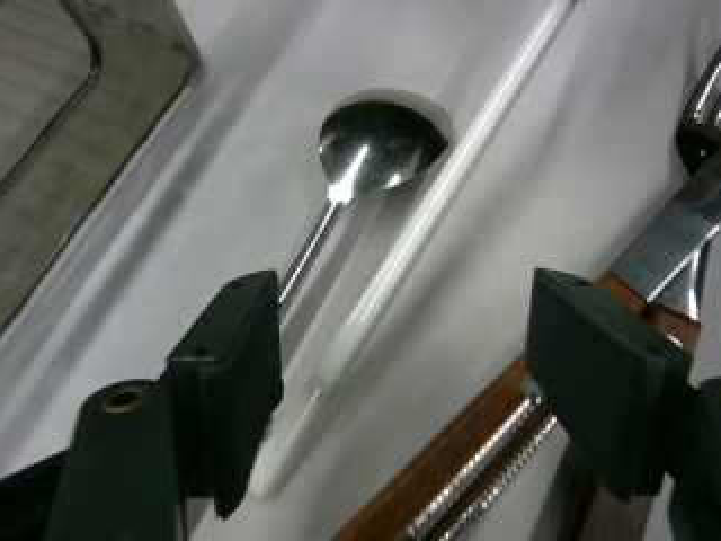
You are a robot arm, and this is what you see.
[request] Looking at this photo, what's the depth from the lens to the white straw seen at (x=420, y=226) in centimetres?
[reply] 14.5 cm.
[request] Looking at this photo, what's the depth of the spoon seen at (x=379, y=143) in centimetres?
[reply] 14.5 cm.
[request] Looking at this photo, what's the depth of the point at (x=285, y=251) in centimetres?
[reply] 14.6 cm.
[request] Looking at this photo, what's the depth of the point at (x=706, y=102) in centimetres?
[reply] 14.8 cm.
